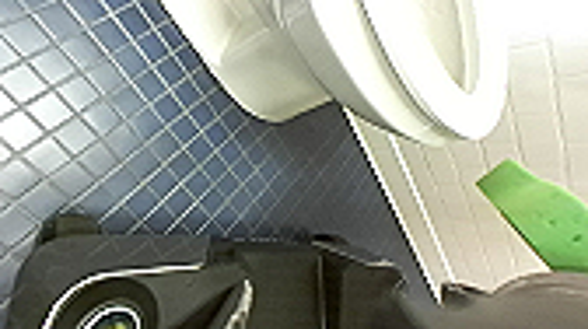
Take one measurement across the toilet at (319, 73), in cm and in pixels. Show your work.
Physical span: about 53.4 cm
Endpoints: (211, 73), (505, 73)
Span in pixels = 505 - 211 = 294 px
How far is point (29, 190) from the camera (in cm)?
47.6
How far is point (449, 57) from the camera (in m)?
0.543
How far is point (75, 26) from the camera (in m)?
0.512
